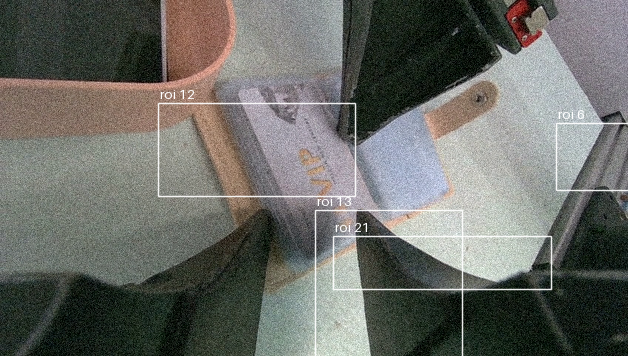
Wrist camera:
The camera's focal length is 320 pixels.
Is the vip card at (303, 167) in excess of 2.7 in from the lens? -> Yes.
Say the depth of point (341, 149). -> 6.9 in.
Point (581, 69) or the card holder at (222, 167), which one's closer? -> The card holder at (222, 167).
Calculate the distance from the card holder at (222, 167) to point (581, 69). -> 23.3 in.
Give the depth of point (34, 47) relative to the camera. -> 4.6 in.
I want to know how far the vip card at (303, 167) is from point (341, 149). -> 1.1 in.
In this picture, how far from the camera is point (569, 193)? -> 12.9 in.
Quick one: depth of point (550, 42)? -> 17.1 in.
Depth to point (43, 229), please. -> 4.5 in.
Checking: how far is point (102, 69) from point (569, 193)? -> 16.1 in.
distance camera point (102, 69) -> 4.9 in.
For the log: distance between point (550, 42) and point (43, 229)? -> 22.3 in.
